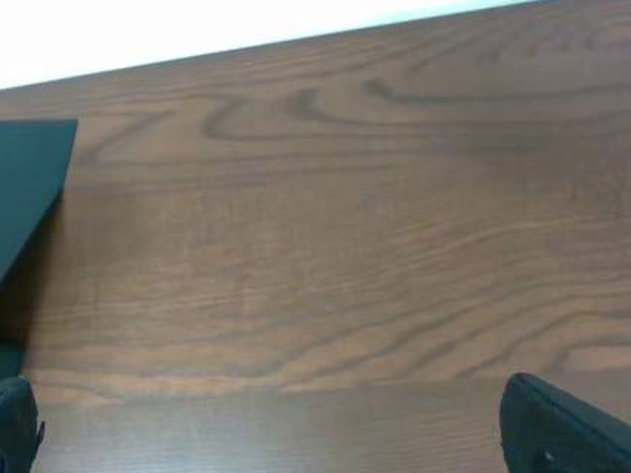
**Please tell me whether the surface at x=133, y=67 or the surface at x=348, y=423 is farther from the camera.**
surface at x=133, y=67

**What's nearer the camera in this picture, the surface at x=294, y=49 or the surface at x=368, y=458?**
surface at x=368, y=458

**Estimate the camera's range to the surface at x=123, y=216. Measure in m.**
0.456

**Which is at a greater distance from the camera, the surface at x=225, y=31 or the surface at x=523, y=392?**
surface at x=225, y=31

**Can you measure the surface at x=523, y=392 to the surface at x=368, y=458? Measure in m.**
0.326

